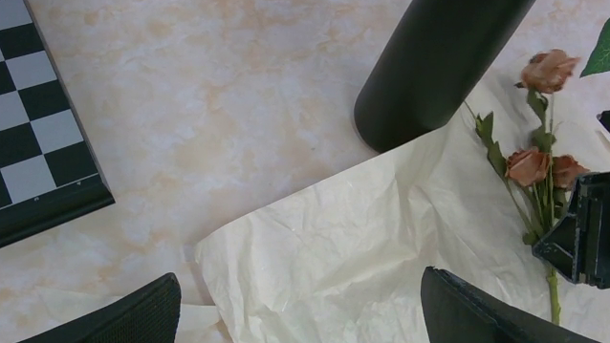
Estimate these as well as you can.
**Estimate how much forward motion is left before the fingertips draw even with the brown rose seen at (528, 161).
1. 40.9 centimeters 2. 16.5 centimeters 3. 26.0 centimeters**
3

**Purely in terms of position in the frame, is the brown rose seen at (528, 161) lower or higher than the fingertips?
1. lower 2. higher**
2

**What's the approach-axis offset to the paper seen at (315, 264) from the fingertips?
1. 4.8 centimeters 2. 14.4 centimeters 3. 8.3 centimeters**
2

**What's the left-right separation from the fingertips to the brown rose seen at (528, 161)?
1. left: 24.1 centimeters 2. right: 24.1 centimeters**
2

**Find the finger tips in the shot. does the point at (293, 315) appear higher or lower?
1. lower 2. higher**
1

